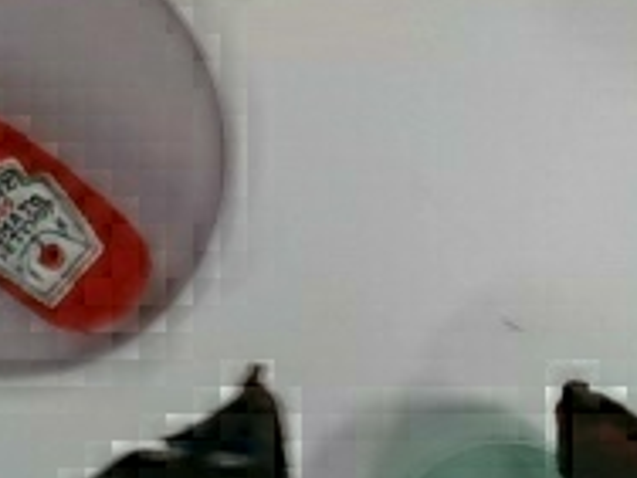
pixel (32, 252) distance from viewpoint: 20 inches
depth of pixel (276, 361): 22 inches
depth of pixel (83, 306): 20 inches
depth to pixel (52, 188): 20 inches
pixel (35, 100) depth: 21 inches
pixel (72, 72) depth from viewpoint: 21 inches
distance from pixel (32, 252) to pixel (276, 361): 6 inches
